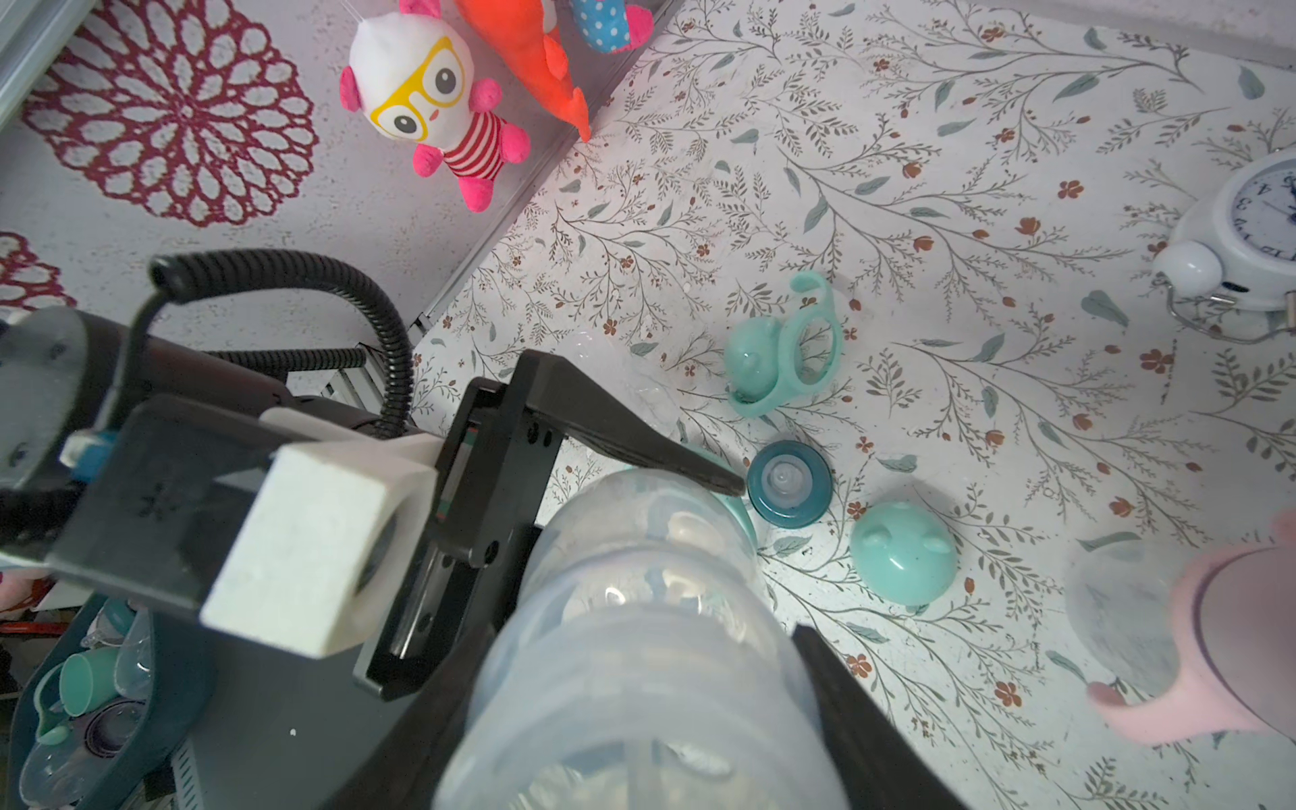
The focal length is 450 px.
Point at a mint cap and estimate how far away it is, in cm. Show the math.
Position in the image: (903, 554)
Opposite edges: (868, 588), (938, 518)
Apparent span = sqrt((938 - 868)^2 + (588 - 518)^2) = 99 px
Real span: about 6.6 cm
Depth = focal length * real span / apparent span = 450 * 6.6 / 99 = 30.0 cm
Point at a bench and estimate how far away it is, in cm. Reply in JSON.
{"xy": [981, 175], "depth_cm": 39.8}
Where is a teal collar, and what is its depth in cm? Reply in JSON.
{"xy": [790, 483], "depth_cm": 36.4}
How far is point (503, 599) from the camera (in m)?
0.171
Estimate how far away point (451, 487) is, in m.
0.143
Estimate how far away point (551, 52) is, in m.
0.522
